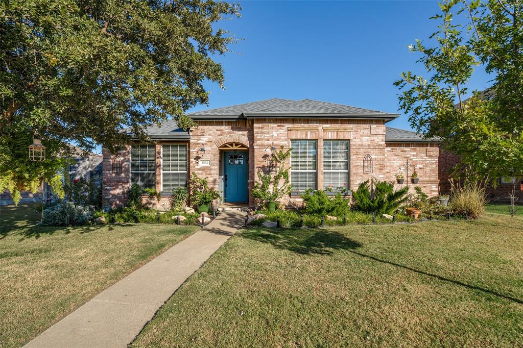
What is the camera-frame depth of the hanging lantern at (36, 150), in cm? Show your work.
Edge pixels: (36, 138), (36, 161)
Real size across the line of sight ≈ 34.7 cm
Apparent size = 161 - 138 = 23 px
Focal length ≈ 230 px
Distance = focal length × real size / apparent size = 230 × 34.7 / 23 = 347.0 cm
